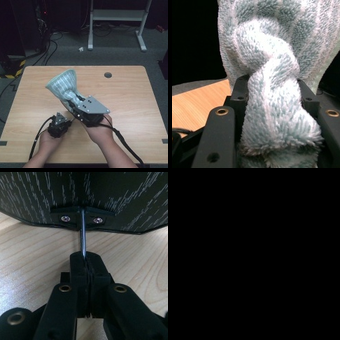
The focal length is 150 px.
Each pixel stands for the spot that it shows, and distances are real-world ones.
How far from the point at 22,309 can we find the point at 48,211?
59mm

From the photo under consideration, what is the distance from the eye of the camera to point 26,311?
0.190 ft

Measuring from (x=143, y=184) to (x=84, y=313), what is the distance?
72 millimetres

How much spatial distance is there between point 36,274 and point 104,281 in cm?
5.6

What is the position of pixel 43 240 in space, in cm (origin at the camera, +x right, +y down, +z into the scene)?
(-3.4, -1.3, 12.6)

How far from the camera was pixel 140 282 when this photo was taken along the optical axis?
117 millimetres

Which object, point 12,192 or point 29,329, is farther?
point 12,192

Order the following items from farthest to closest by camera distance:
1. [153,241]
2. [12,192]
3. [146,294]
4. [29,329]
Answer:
[153,241] → [146,294] → [12,192] → [29,329]

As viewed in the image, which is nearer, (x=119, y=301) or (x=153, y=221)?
(x=119, y=301)

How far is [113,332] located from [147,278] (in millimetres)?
66

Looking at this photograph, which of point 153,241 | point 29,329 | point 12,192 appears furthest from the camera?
point 153,241

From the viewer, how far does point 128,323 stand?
0.176 feet

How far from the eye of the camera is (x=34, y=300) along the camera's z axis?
0.327ft

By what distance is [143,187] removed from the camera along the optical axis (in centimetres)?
8.1

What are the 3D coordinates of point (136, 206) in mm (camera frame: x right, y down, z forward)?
(32, -31, 98)

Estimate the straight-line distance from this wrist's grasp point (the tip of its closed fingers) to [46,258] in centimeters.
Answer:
2.8

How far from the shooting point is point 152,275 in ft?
0.398

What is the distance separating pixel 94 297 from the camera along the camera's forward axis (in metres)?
0.076

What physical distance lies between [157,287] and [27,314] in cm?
9.6

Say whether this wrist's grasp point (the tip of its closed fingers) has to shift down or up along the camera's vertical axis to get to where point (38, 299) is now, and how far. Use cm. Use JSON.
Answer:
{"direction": "down", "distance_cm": 2.2}

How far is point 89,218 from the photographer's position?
0.092 metres

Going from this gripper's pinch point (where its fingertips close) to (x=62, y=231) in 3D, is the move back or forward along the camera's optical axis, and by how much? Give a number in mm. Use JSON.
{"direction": "forward", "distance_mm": 20}

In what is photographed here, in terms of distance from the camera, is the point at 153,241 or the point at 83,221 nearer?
the point at 83,221

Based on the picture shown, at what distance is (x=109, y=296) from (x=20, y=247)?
0.280 ft

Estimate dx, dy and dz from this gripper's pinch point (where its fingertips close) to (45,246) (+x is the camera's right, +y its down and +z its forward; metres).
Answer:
(-0.030, -0.016, 0.009)

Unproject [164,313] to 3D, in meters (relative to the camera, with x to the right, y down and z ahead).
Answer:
(0.053, 0.039, 0.107)

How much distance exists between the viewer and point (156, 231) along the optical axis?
14.7cm
